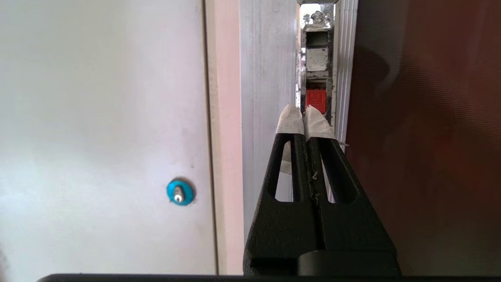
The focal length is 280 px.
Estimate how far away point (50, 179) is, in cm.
32.9
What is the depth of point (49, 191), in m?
0.335
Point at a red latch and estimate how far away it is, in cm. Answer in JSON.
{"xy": [316, 100], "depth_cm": 15.0}
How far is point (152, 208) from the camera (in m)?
0.321
